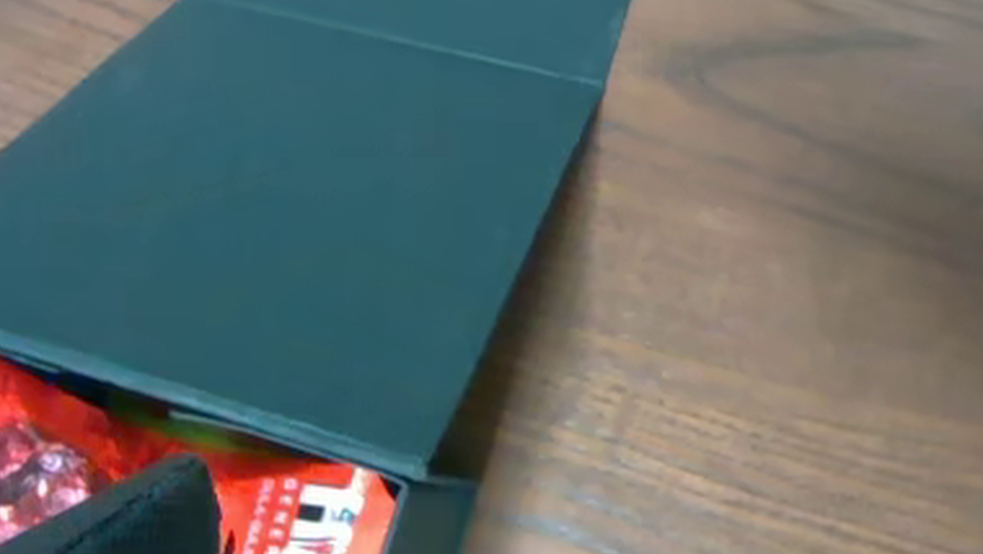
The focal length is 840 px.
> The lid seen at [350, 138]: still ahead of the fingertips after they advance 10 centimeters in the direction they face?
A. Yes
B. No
A. Yes
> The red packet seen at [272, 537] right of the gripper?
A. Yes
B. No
B. No
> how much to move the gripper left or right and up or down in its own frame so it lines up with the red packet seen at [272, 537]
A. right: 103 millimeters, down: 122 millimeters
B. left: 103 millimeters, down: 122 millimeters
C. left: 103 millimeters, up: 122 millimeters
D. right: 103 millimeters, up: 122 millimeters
B. left: 103 millimeters, down: 122 millimeters
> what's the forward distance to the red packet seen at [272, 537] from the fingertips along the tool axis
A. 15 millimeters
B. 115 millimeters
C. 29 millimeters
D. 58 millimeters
B. 115 millimeters
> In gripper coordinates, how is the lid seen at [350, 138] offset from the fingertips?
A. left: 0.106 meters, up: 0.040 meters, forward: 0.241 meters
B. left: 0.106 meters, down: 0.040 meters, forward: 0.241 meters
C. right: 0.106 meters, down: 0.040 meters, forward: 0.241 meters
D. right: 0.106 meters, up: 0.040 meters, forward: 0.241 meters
B. left: 0.106 meters, down: 0.040 meters, forward: 0.241 meters
